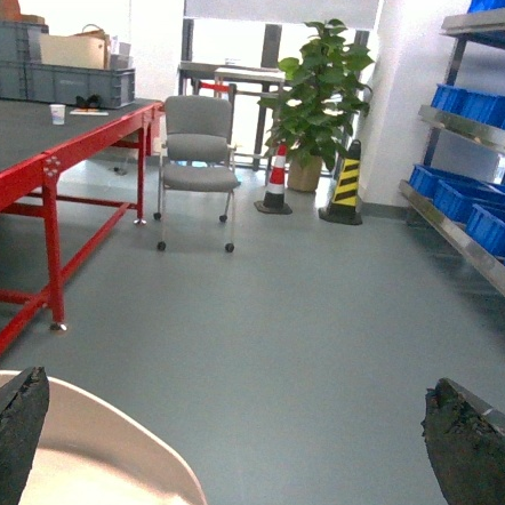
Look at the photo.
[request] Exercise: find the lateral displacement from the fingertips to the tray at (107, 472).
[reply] Left 6.4 centimeters
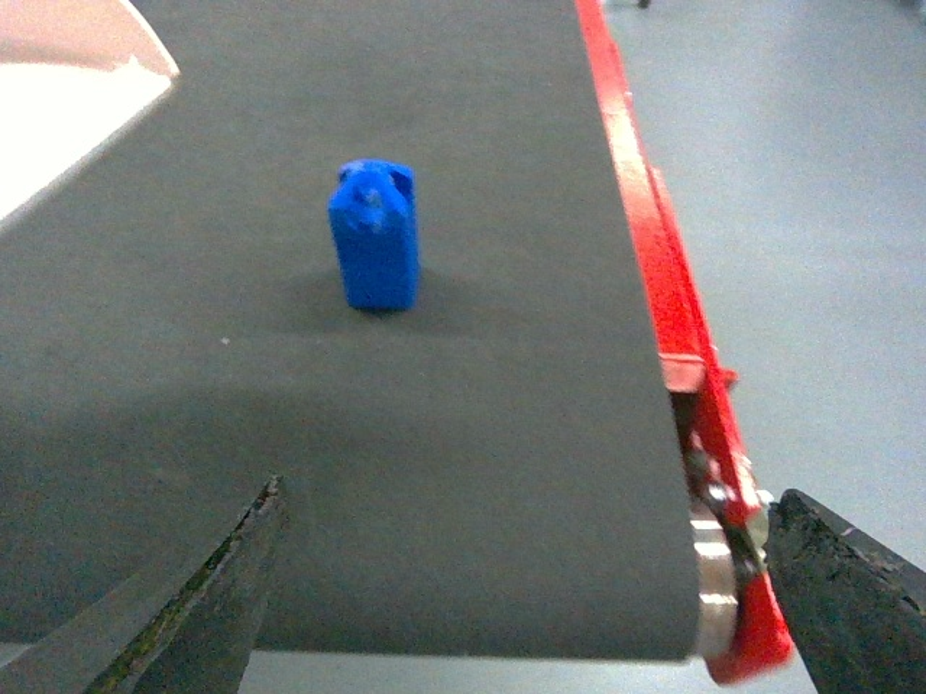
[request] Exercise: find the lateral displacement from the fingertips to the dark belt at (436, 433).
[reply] Left 3.2 centimeters
